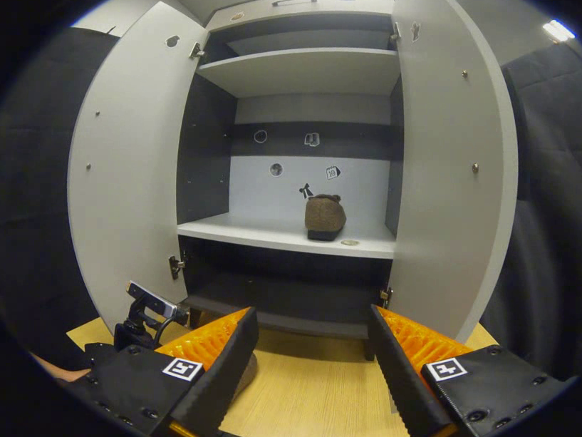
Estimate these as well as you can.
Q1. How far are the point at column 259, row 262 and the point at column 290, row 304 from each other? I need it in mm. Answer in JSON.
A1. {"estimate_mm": 230}

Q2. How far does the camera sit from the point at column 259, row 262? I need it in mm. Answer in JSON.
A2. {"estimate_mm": 695}

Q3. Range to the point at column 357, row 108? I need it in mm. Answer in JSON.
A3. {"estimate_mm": 553}

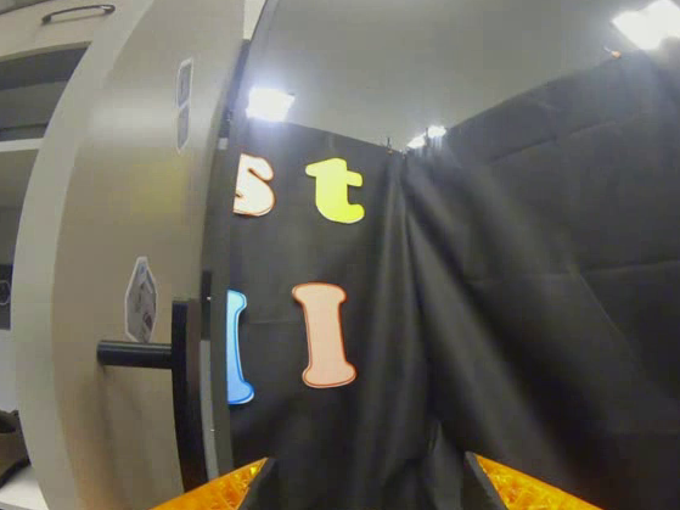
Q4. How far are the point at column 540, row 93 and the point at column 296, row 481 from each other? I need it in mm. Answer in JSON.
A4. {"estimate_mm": 1418}

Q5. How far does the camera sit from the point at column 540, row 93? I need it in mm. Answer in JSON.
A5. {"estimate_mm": 939}

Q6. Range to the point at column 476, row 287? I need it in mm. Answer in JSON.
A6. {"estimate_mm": 974}

